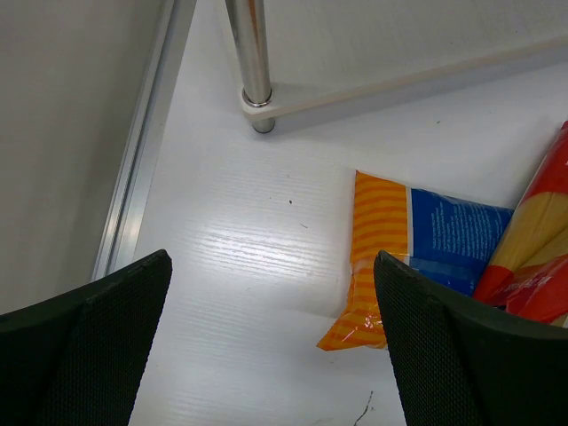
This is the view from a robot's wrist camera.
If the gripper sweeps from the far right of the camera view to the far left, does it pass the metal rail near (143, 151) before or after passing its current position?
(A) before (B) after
(B)
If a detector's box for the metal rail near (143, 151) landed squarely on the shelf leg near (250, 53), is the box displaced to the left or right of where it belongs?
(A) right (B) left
(A)
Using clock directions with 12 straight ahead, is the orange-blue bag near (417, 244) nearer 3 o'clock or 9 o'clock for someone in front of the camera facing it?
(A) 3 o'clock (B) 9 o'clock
(B)
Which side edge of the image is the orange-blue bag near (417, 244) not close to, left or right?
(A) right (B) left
(B)
